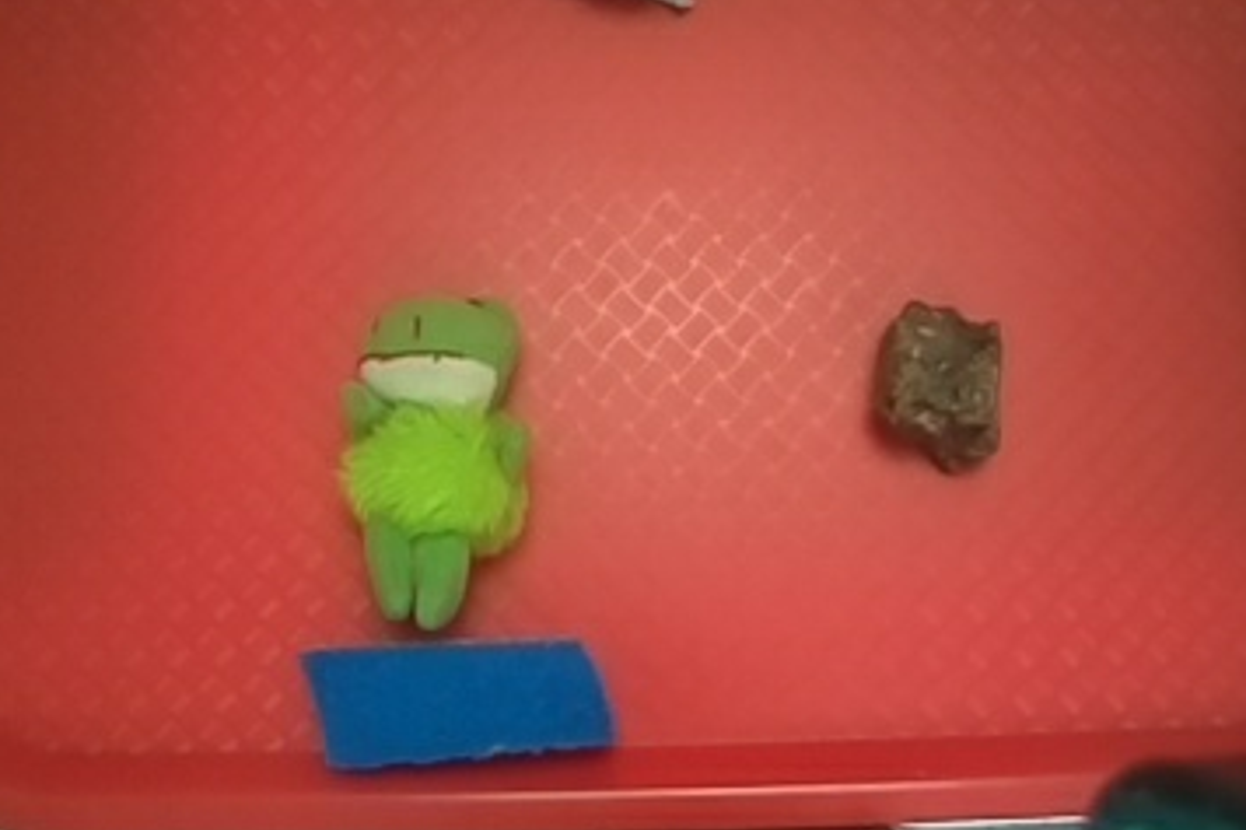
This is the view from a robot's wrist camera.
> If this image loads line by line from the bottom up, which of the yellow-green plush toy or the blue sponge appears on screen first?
the blue sponge
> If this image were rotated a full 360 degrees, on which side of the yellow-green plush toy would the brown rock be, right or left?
right
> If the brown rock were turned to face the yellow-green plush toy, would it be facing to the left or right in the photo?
left
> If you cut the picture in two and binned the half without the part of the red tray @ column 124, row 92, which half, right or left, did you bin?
right
